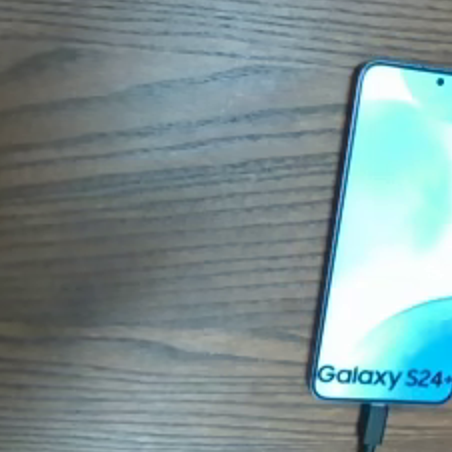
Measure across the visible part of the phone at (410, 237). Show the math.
Physical size ≈ 15.6 cm
Endpoints: (383, 400), (438, 71)
Size in the image = √((438 − 383)² + (400 − 71)²) = 334 px
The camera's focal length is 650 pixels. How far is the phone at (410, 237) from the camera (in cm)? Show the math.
Distance from the camera = focal length × physical size ÷ size in the image = 650 × 15.6 ÷ 334 = 30.4 cm
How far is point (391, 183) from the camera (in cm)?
29.3
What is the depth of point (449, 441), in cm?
33.9
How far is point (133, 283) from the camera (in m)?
0.293
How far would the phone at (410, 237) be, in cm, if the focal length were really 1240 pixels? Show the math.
Distance from the camera = focal length × physical size ÷ size in the image = 1240 × 15.6 ÷ 334 = 57.9 cm
